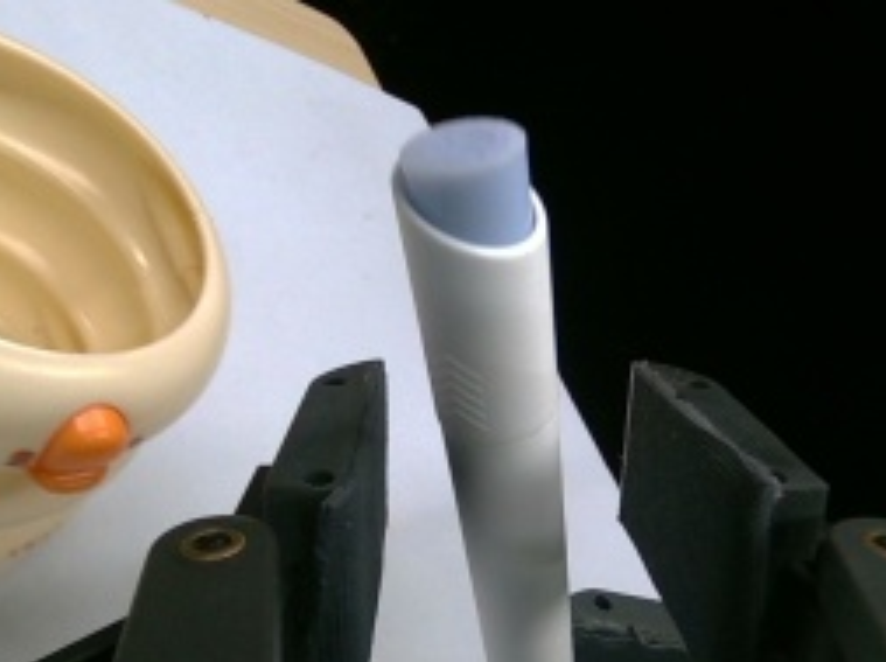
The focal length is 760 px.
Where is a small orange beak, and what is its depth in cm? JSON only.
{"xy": [92, 436], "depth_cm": 14.3}
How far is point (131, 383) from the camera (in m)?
0.149
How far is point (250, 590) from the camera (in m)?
0.067
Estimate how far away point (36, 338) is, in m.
0.229
